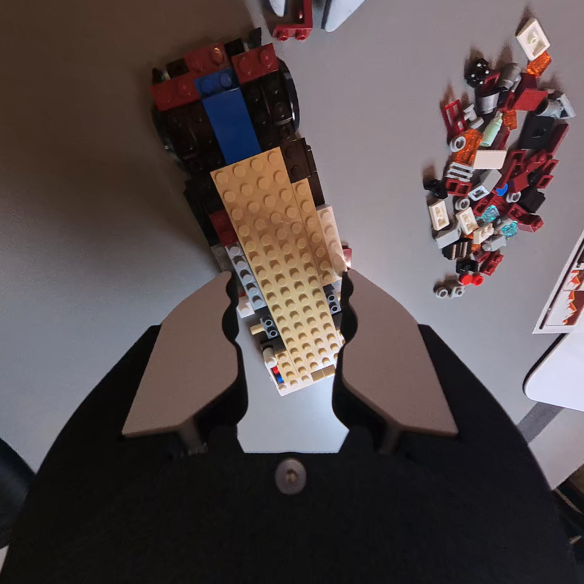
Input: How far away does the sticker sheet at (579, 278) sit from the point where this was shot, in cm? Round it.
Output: around 21 centimetres
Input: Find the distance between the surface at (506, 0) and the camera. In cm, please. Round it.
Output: around 12 centimetres
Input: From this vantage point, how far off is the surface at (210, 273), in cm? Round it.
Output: around 15 centimetres
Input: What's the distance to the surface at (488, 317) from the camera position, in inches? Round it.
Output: around 8 inches
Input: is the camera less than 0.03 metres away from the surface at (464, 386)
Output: no
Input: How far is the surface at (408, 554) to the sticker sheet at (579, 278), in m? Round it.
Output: around 0.27 metres
